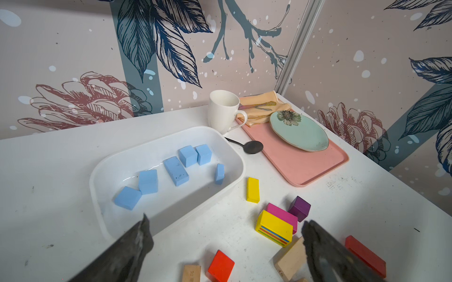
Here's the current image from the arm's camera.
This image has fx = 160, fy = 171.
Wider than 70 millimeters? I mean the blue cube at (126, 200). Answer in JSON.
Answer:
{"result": false}
